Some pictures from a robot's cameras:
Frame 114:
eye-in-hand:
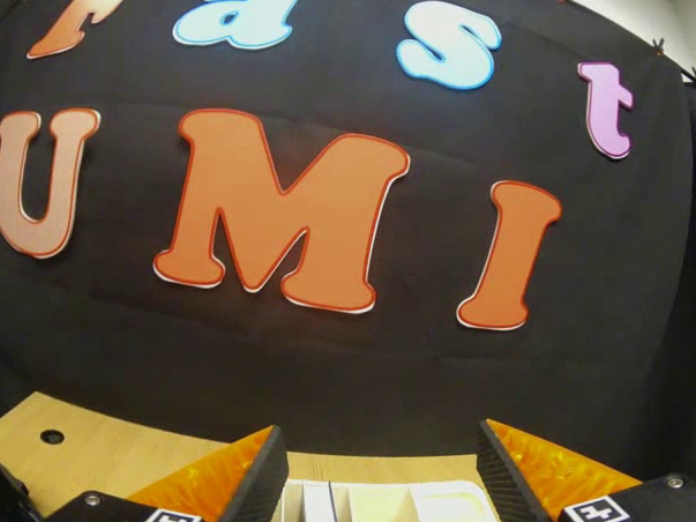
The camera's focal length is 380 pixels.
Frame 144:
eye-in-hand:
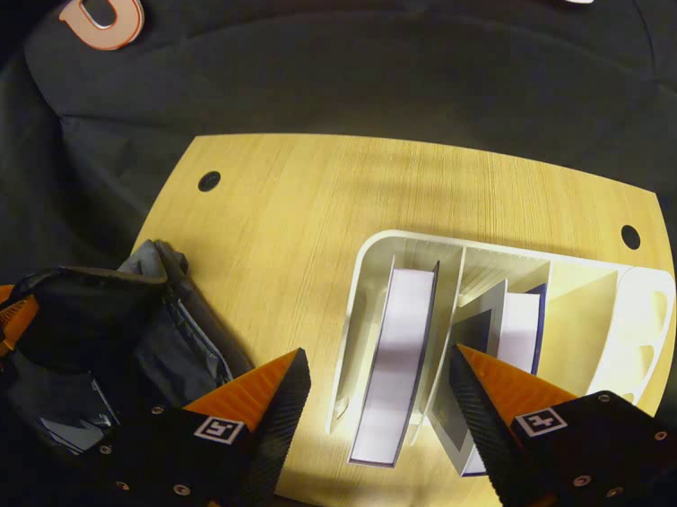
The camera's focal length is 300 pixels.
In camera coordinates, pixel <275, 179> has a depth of 523 millimeters.
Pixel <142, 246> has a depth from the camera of 474 millimeters.
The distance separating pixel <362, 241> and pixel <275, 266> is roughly 145 millimeters.
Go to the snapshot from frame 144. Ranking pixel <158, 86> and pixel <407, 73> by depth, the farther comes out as pixel <158, 86>.
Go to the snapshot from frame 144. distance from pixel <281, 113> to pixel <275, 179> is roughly 147 millimeters
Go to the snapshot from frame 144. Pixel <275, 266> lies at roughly 454 millimeters from the camera.
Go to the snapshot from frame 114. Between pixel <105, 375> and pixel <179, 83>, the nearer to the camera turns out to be pixel <179, 83>.
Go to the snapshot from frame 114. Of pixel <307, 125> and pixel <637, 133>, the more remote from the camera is pixel <637, 133>.
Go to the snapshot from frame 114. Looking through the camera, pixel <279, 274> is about 580 millimeters away.
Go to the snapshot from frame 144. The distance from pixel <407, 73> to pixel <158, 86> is 468 millimeters.
